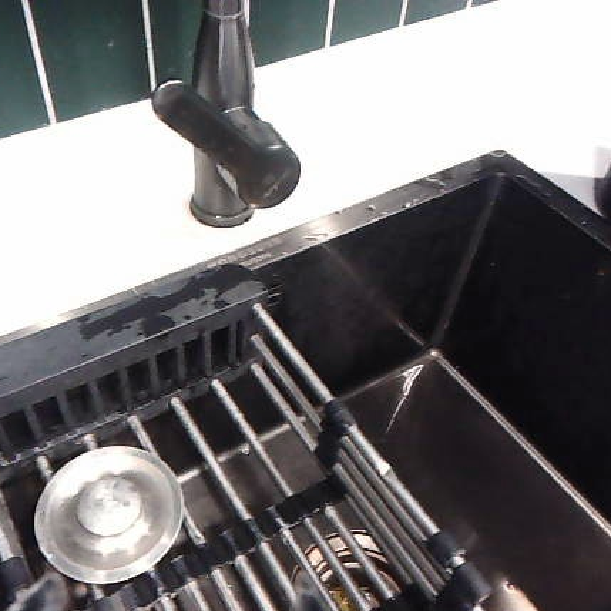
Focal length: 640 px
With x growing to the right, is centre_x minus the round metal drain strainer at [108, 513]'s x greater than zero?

yes

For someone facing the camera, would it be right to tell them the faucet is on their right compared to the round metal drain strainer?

no

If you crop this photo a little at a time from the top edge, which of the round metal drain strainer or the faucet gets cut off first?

the faucet

